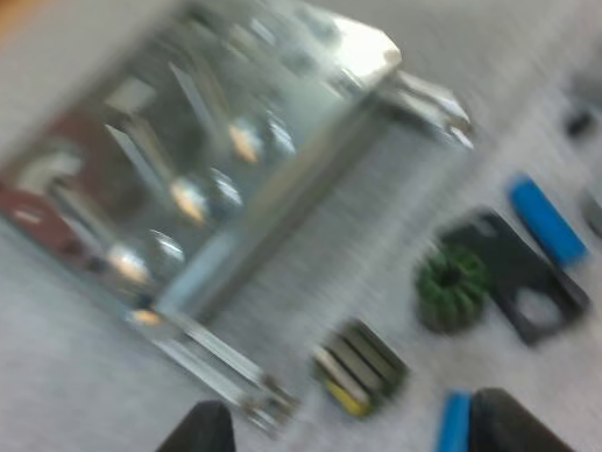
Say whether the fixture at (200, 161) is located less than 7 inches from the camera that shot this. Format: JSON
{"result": false}

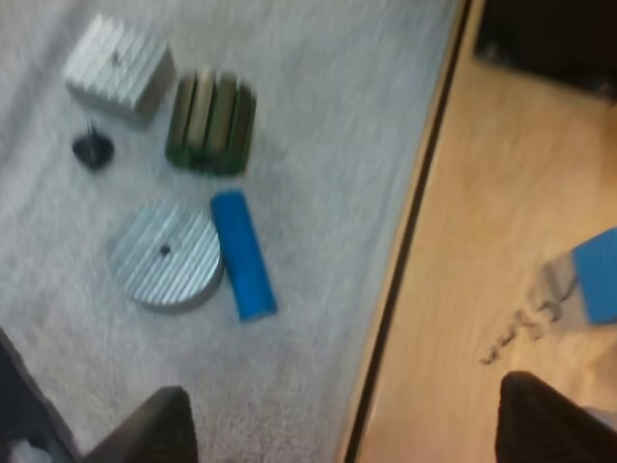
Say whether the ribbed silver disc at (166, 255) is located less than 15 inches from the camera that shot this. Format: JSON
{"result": true}

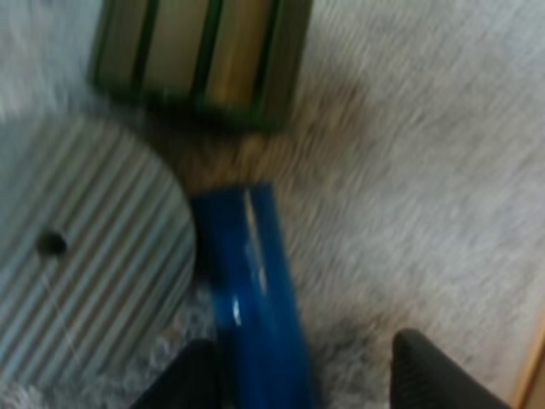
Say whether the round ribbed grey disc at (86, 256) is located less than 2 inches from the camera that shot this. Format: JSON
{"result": false}

